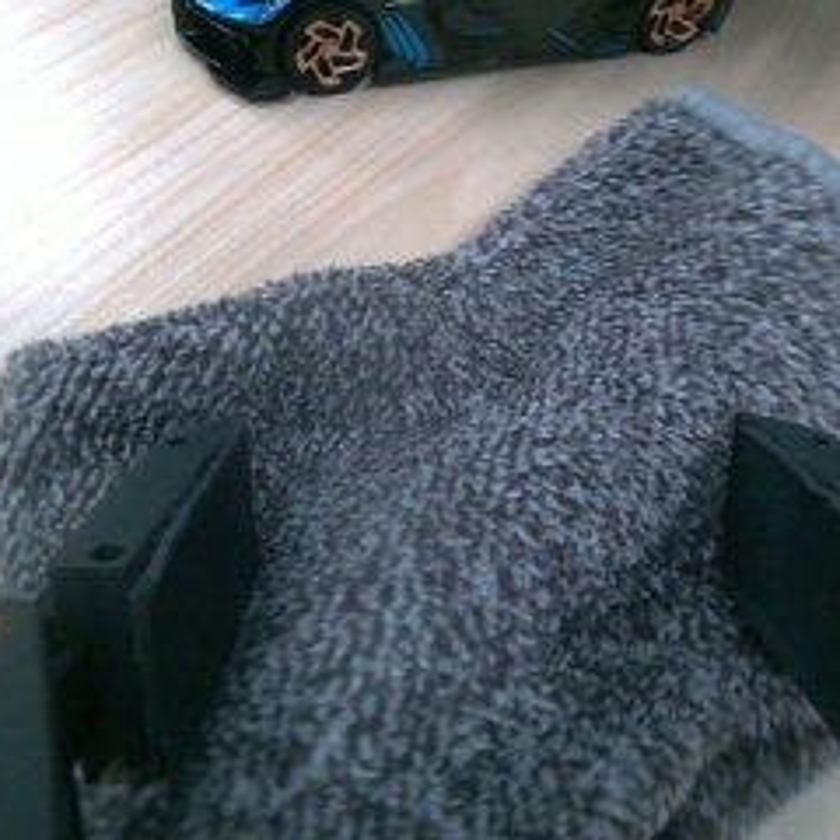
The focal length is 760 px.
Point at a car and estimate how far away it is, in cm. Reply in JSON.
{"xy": [278, 47], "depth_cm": 16.8}
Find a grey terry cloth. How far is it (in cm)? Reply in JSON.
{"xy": [502, 677], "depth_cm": 8.7}
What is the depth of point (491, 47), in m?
0.183
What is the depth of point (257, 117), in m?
0.176
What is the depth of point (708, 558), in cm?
9.9
